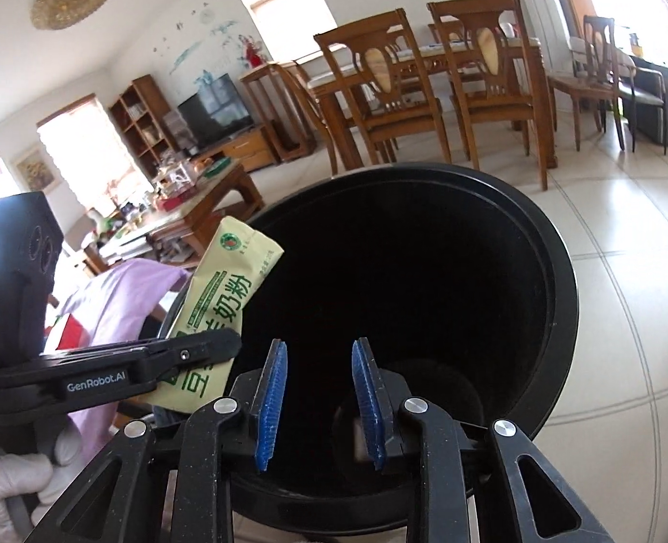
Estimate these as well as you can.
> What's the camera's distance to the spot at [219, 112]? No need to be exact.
298 cm.
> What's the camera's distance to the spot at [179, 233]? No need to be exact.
169 cm.
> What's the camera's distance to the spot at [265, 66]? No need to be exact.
240 cm.
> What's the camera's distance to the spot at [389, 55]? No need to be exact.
107 cm.
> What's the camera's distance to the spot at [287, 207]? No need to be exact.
27 cm.
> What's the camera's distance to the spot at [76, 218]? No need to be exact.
264 cm.
